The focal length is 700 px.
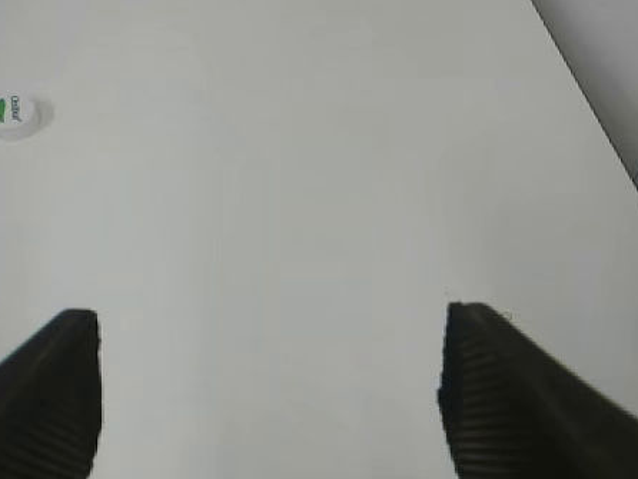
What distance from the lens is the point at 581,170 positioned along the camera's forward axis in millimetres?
471

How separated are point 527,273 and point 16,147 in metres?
0.319

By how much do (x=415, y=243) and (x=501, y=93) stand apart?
153mm

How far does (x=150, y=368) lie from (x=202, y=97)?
0.645 ft

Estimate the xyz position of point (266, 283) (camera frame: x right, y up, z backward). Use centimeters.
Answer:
(-2.9, -2.5, -39.4)

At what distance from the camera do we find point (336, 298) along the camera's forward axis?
0.395 metres

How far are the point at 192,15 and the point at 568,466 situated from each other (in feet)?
1.620

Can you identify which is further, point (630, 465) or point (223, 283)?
point (223, 283)

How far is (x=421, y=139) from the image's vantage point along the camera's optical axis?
0.470 meters

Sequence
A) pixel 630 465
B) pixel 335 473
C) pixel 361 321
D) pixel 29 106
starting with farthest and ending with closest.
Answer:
1. pixel 29 106
2. pixel 361 321
3. pixel 335 473
4. pixel 630 465

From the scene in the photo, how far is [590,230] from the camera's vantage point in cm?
44.3

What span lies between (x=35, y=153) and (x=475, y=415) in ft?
1.263

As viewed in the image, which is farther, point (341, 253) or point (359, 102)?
point (359, 102)

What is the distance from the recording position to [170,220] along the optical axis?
0.410 m

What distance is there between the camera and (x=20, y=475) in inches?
3.33

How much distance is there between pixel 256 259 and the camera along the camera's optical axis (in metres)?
0.403

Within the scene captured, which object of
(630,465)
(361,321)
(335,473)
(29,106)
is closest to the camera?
(630,465)

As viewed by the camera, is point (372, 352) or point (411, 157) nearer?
point (372, 352)

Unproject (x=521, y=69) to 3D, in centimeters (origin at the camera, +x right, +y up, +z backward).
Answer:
(14.8, 12.5, -52.2)

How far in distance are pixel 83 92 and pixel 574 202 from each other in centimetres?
32.7

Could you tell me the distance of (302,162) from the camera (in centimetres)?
44.8

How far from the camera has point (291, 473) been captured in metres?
0.338

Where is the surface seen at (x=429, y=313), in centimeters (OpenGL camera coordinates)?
(6.1, -4.1, -39.6)
